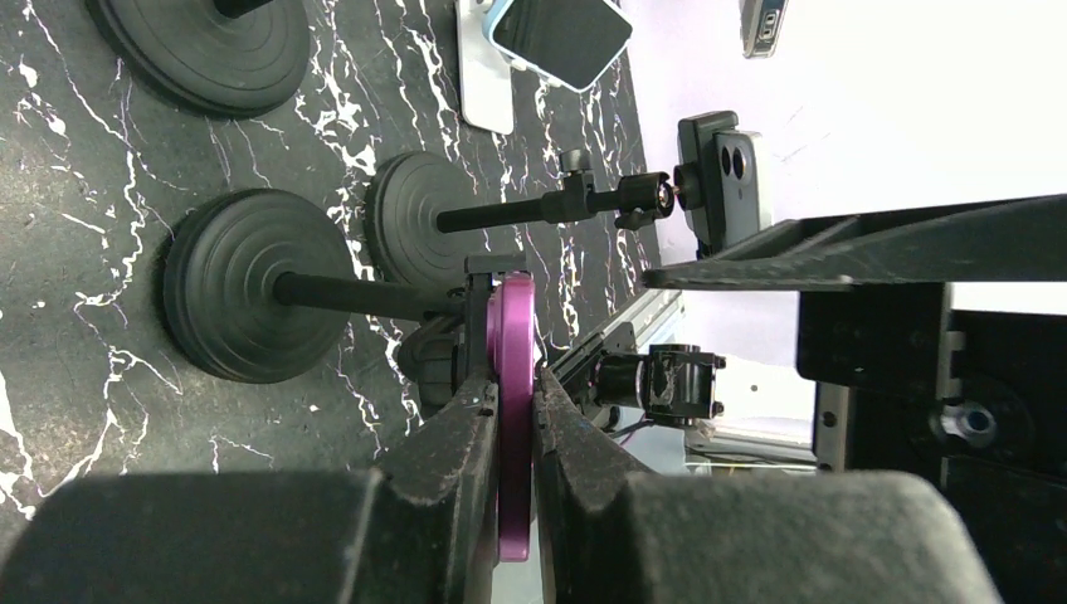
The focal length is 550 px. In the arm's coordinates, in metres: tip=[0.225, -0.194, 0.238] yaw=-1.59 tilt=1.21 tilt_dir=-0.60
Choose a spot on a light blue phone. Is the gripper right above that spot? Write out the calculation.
Light blue phone: at (555, 38)
Spot straight below the gripper: (157, 346)
Offset right in the picture ≈ 0.242 m
Offset up in the picture ≈ 0.239 m
Picture right, in the arm's axes = (cos(yaw), sin(yaw)) = (cos(-1.59), sin(-1.59)) = (-0.019, -1.000)
Picture up, in the arm's axes = (-sin(yaw), cos(yaw)) = (1.000, -0.019)
Move = offset right × picture right + offset up × picture up = 0.242 × (-0.019, -1.000) + 0.239 × (1.000, -0.019) = (0.234, -0.247) m
New position = tip + move = (0.225, -0.194) + (0.234, -0.247) = (0.459, -0.441) m
Length of the move = √(0.234² + (-0.247)²) = 0.340 m
Lined up (within 0.02 m)? 0.340 ≥ 0.02, so no
